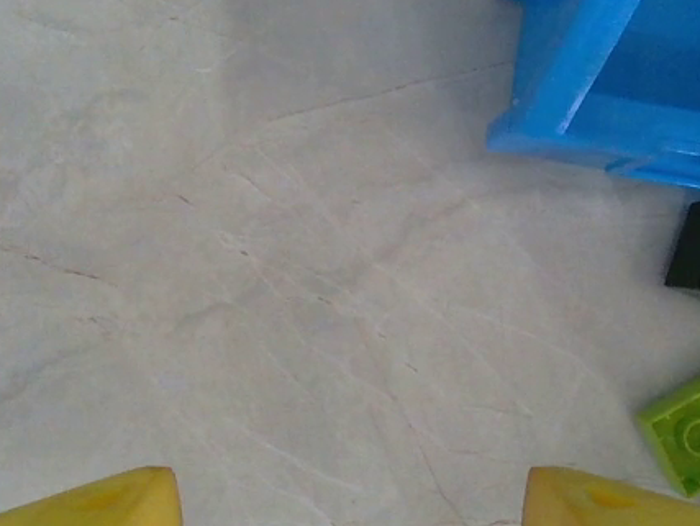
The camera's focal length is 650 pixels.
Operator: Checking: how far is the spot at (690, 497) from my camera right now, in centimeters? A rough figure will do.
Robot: 22 centimeters from the camera.
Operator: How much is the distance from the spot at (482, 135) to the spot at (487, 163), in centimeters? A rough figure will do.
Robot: About 1 centimeter.
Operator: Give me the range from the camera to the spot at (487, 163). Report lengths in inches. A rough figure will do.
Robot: It's 9 inches away.
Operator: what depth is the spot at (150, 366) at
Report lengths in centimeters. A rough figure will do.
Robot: The depth is 22 centimeters.
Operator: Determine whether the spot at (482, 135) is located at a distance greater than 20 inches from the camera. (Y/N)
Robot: N
